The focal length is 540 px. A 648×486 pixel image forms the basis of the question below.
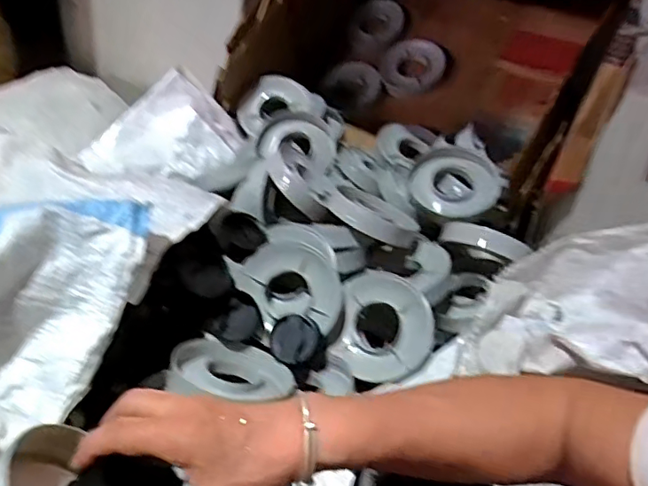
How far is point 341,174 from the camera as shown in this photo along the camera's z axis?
1.123 metres

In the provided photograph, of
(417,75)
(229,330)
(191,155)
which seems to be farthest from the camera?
(417,75)

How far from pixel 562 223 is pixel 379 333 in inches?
14.58

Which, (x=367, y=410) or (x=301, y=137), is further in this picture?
(x=301, y=137)

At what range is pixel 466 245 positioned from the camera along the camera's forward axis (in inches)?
36.48

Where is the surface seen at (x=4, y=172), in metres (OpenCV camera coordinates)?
(-0.515, -0.114, 0.838)

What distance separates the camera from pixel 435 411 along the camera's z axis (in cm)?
35.1

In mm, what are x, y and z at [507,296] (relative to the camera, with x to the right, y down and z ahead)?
(257, 76, 781)

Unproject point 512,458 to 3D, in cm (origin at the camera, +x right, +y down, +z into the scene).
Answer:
(12.2, 14.0, 36.0)

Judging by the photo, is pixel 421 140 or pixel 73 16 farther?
pixel 73 16

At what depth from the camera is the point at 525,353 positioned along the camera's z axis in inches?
29.93

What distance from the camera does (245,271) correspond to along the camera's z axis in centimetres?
82.5

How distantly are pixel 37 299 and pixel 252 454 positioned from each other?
39.7 centimetres

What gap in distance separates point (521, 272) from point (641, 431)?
49.9 cm

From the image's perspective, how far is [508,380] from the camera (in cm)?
39.7

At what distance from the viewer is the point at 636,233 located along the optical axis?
2.523 feet

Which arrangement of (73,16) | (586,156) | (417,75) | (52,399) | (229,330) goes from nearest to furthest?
(52,399) < (229,330) < (586,156) < (417,75) < (73,16)

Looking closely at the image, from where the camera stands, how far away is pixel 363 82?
144.5 cm

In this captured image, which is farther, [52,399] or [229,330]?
[229,330]

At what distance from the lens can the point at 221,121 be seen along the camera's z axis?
1292 mm

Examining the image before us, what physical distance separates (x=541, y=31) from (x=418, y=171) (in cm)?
72.9

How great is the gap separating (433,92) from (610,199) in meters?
0.684

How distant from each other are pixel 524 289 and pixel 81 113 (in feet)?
3.553
